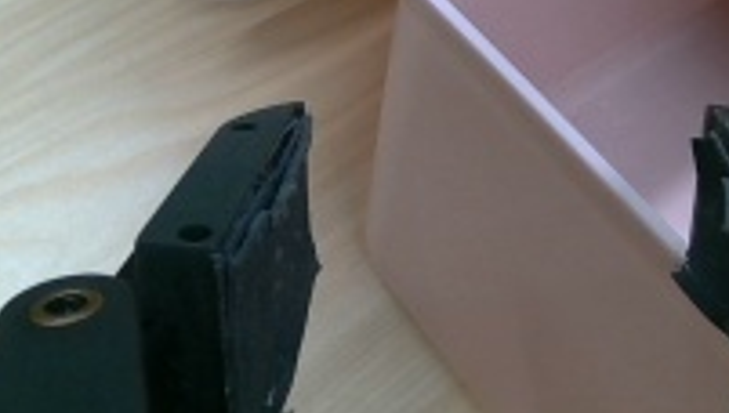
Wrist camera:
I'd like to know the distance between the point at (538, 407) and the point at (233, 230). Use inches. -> 5.3 in
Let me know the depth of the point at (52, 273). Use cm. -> 23.3 cm
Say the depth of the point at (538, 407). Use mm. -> 190 mm
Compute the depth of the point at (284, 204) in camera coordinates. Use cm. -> 8.9 cm
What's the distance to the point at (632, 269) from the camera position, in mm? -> 114 mm
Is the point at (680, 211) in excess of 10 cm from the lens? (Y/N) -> Y
